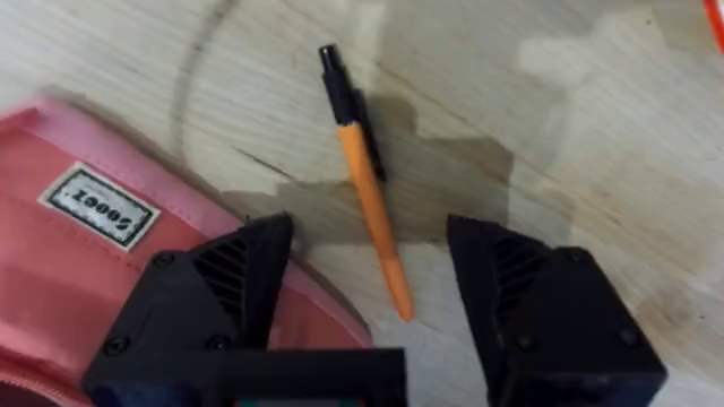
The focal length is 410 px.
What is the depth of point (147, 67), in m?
0.18
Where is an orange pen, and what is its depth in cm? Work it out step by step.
Location: (364, 183)
Edges: (354, 186), (385, 178)
Span in the image = √((385 − 354)² + (186 − 178)²) = 32 px
Physical span ≈ 1.5 cm
Distance = focal length × physical span / span in the image = 410 × 1.5 / 32 = 19.2 cm
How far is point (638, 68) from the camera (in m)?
0.17
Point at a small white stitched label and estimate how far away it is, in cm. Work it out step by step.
Location: (97, 204)
Edges: (87, 227), (114, 182)
Span in the image = √((114 − 87)² + (227 − 182)²) = 52 px
Physical span ≈ 2.1 cm
Distance = focal length × physical span / span in the image = 410 × 2.1 / 52 = 16.6 cm
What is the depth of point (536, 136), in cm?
18.8
